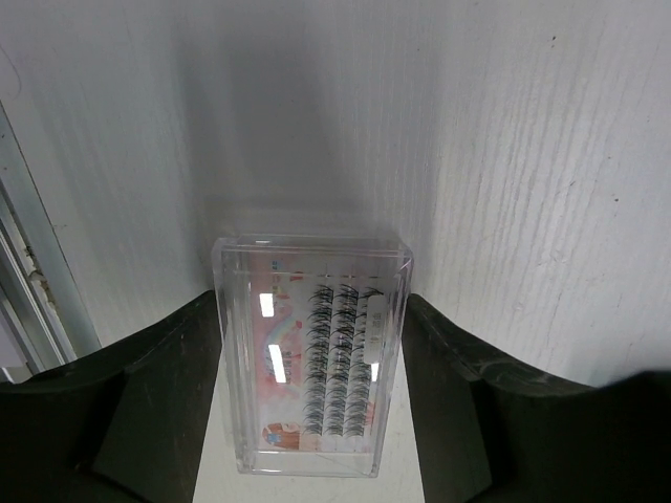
### Compute the depth of the point at [278, 358] in camera coordinates.
0.165 metres.

### What distance separates the point at [211, 444] from the camera?
0.191 metres.

### Find the distance between the point at [211, 444] and the point at [117, 421].
0.133 metres.

### Next, the distance between the point at [35, 450] and the point at [278, 358].
0.111 metres.

